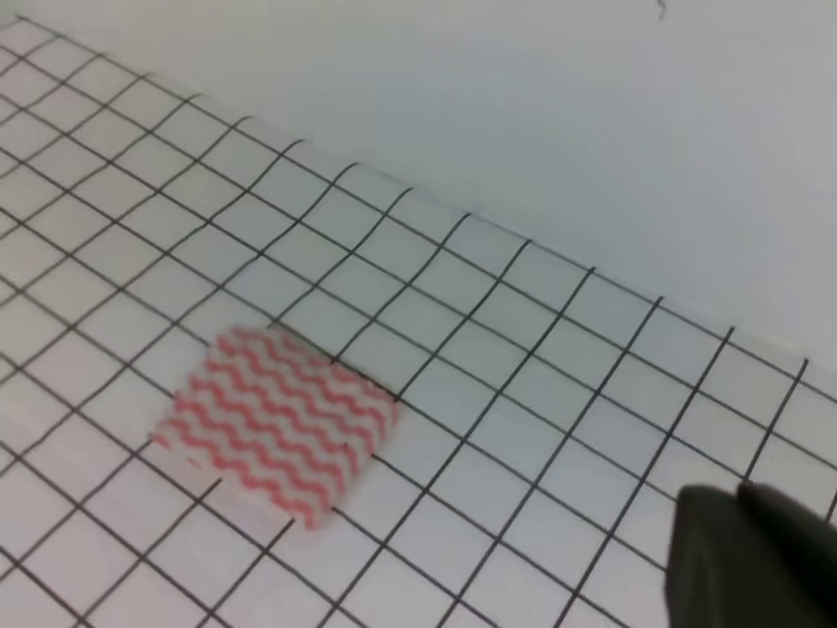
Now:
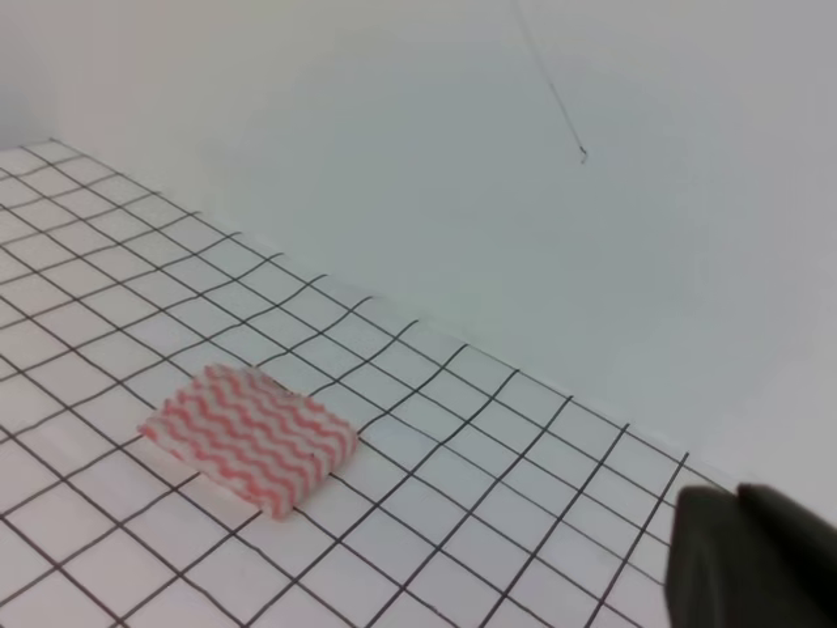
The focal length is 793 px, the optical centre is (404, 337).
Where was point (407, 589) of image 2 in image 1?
[463, 600]
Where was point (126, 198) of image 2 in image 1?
[111, 91]
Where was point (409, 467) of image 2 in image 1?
[462, 432]
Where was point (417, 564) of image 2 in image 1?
[474, 565]
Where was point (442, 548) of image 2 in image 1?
[502, 539]
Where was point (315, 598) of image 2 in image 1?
[360, 625]
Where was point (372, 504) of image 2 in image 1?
[419, 489]
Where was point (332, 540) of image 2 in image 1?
[376, 545]
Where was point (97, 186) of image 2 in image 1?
[77, 79]
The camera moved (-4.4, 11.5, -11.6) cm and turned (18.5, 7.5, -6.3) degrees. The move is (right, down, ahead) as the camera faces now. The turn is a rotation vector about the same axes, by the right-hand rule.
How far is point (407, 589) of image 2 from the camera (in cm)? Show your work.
In image 1: (463, 600)
Lens distortion: small
Without the rotation = (463, 600) rotated by (-18.5, -7.5, 6.3) degrees = (309, 932)
Disparity in y = 932 - 589 = 343 px
Pixels from centre = 932 - 337 = 595 px
Depth = (focal length · move down - pixels from centre · move ahead) / disparity = (793 · 11.5 - 595 · (-11.6)) / 343 = (9119.5 - (-6902)) / 343 = 16021.5 / 343 = 46.7 cm
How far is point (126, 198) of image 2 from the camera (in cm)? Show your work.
In image 1: (111, 91)
Lens distortion: small
Without the rotation = (111, 91) rotated by (-18.5, -7.5, 6.3) degrees = (21, 312)
Disparity in y = 312 - 198 = 114 px
Pixels from centre = 312 - 337 = -25 px
Depth = (focal length · move down - pixels from centre · move ahead) / disparity = (793 · 11.5 - (-25) · (-11.6)) / 114 = (9119.5 - 290) / 114 = 8829.5 / 114 = 77.5 cm
